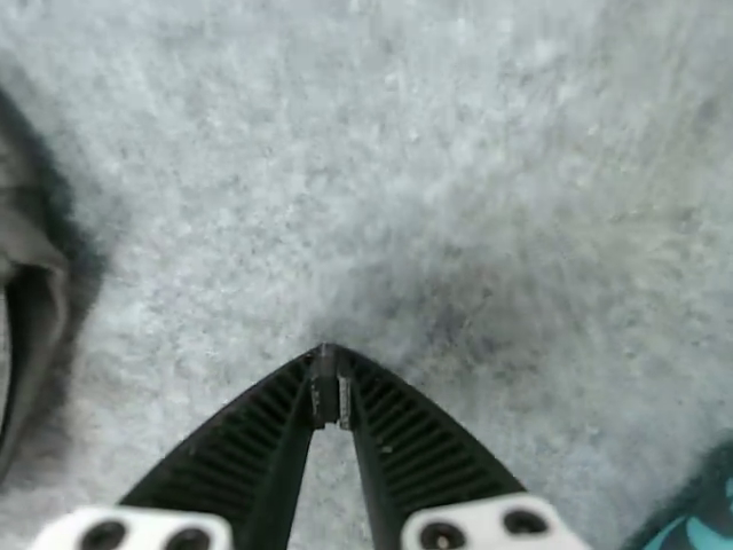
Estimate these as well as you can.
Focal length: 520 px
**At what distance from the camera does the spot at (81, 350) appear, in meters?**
0.123 m

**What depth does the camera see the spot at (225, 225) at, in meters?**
0.106 m

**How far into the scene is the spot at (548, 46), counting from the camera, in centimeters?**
8.8 cm

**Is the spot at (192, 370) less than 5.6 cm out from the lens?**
no

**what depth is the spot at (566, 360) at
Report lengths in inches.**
4.5 in

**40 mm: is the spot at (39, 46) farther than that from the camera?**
yes

